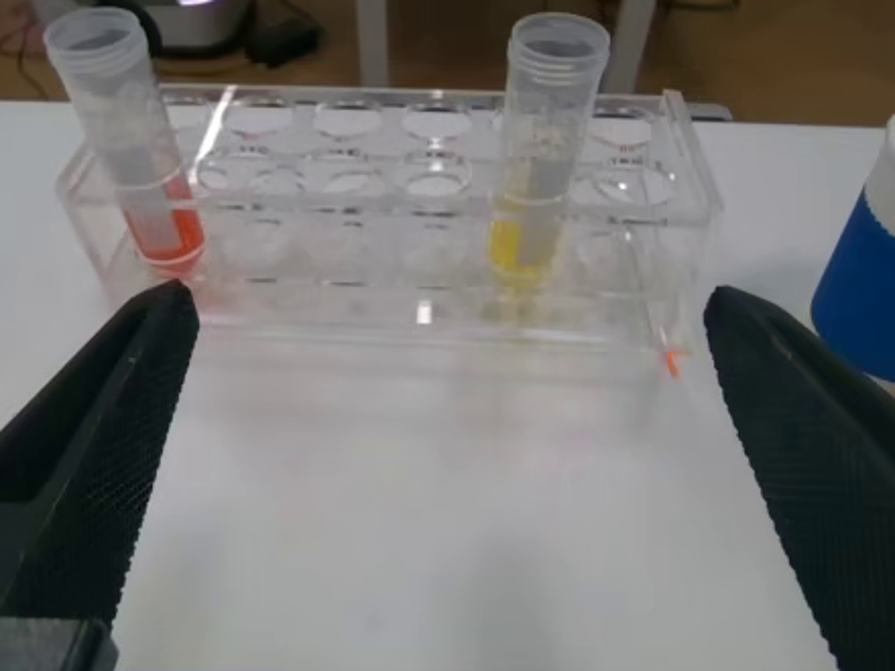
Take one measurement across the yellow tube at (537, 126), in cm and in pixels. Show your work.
True span ≈ 9.7 cm
Edges: (497, 278), (567, 15)
Span in the image = √((567 - 497)² + (278 - 15)²) = 272 px
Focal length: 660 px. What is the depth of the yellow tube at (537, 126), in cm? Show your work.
Distance from the camera = focal length × true span / span in the image = 660 × 9.7 / 272 = 23.5 cm
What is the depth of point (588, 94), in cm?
20.7
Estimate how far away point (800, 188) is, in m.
0.344
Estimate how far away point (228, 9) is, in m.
1.894
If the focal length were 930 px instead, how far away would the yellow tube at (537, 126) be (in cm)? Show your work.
Distance from the camera = focal length × true span / span in the image = 930 × 9.7 / 272 = 33.2 cm
